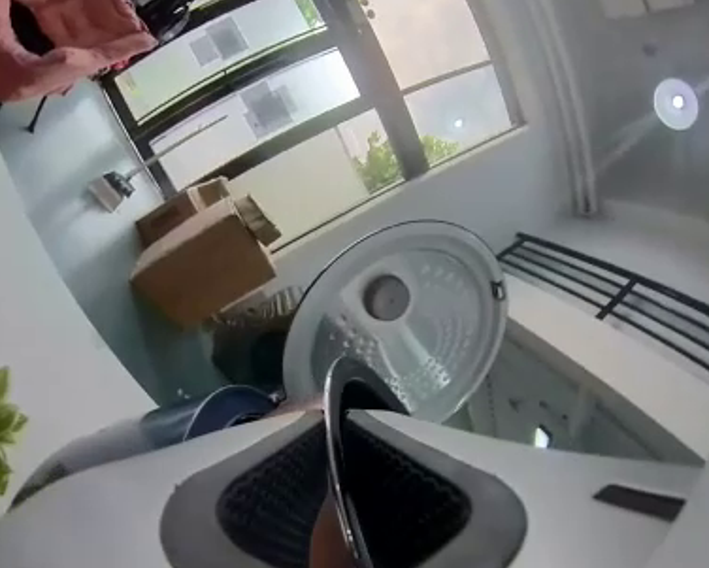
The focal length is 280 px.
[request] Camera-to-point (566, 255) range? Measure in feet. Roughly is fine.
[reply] 10
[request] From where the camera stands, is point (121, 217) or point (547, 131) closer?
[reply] point (121, 217)
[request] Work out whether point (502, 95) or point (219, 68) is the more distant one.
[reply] point (502, 95)
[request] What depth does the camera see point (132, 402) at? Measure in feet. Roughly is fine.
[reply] 1
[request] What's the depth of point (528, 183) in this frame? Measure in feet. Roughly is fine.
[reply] 11
